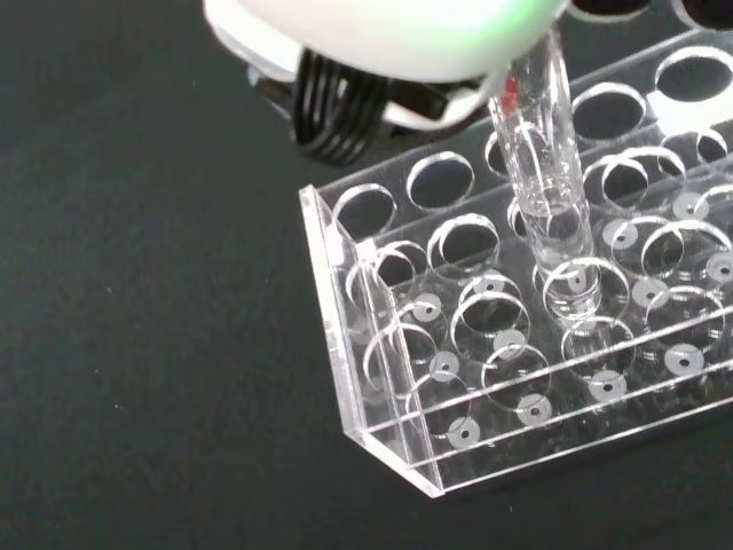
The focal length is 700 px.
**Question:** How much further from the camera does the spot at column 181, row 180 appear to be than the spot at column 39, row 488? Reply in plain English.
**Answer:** 5.2 centimetres farther.

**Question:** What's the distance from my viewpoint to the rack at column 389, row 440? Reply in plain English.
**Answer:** It's 18.2 centimetres away.

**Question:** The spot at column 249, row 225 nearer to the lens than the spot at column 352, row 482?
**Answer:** no

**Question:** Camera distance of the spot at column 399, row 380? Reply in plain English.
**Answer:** The depth is 21.5 centimetres.

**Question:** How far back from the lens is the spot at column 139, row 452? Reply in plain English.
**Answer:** 27.7 centimetres.

